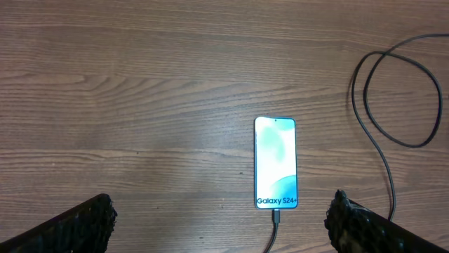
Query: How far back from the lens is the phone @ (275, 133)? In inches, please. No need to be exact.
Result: The phone @ (275, 133) sits about 16 in away.
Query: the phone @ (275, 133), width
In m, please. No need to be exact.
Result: About 0.08 m, judging by the image.
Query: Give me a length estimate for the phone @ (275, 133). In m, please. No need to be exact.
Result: close to 0.16 m
